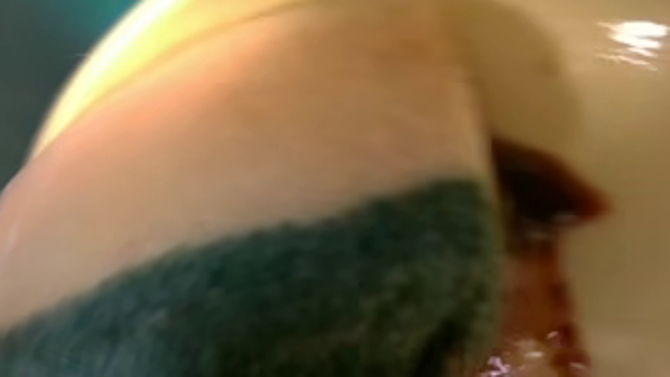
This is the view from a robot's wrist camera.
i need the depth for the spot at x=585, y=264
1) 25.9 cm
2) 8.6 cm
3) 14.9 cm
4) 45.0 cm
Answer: 2
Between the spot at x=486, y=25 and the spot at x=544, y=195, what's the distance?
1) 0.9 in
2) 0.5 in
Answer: 1
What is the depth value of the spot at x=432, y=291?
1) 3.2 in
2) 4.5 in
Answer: 1
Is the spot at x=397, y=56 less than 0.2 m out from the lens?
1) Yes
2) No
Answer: 1
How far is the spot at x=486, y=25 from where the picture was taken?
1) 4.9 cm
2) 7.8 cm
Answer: 2
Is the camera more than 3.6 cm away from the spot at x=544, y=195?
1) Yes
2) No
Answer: 1
